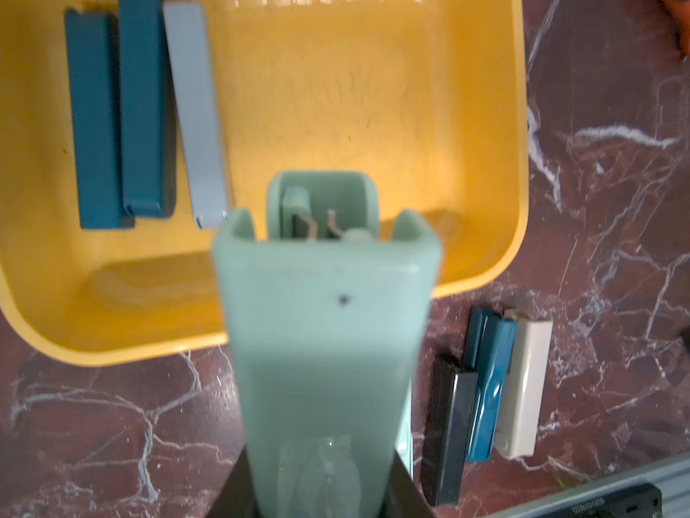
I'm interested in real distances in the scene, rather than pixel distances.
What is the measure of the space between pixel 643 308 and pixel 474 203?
0.27 metres

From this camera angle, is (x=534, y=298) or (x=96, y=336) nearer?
(x=96, y=336)

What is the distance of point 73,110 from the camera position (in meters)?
0.18

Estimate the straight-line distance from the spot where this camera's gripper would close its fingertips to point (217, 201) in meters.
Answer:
0.16

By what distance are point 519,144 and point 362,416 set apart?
0.760ft

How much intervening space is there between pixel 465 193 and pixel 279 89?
18.5 centimetres

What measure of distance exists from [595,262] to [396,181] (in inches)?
9.77

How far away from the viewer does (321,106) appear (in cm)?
24.6

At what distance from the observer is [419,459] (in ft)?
1.05

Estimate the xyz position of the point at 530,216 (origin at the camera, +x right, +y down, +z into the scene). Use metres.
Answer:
(0.189, -0.041, 0.319)

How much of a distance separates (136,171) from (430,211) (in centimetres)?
24.6

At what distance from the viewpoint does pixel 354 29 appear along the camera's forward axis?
247 millimetres

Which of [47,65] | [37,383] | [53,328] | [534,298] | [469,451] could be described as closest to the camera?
[53,328]

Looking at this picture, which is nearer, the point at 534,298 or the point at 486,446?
the point at 486,446

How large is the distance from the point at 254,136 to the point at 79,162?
12.3cm

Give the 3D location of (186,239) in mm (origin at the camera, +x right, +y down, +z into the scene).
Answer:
(-134, -15, 232)

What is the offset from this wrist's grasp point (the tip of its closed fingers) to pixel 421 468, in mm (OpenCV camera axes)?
(89, 160, 225)

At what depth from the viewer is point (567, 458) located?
1.217 ft

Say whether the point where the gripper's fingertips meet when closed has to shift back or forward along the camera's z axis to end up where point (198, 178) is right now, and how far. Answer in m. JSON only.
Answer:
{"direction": "forward", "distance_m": 0.103}

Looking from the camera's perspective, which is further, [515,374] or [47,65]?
[515,374]

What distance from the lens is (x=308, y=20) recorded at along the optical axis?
0.773ft

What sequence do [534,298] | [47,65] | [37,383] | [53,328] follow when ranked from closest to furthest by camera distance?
[53,328]
[47,65]
[37,383]
[534,298]

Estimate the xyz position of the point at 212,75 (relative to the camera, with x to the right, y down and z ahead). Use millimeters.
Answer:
(-94, -121, 196)

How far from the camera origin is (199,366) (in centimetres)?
25.1

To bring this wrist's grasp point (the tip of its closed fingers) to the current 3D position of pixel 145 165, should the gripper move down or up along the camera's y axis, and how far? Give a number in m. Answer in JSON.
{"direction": "up", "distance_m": 0.111}

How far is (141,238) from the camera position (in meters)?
0.22

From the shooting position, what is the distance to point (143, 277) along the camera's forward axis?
0.23 metres
